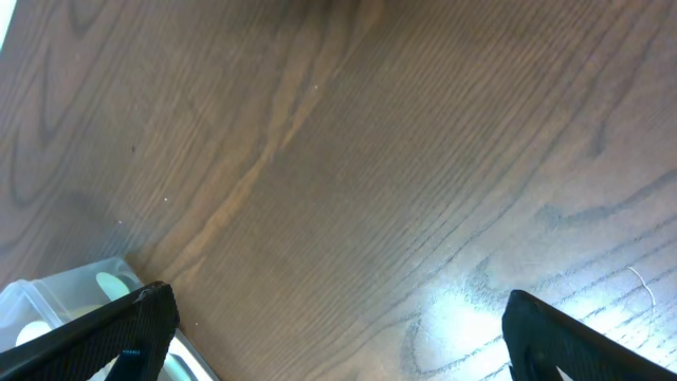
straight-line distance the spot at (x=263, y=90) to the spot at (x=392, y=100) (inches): 4.4
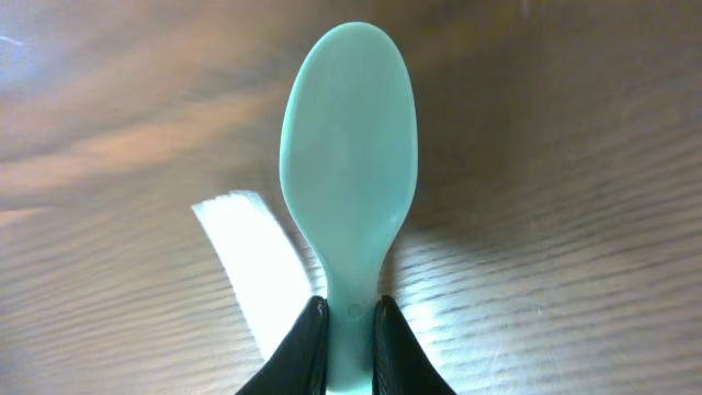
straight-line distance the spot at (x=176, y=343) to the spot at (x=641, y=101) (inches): 7.5
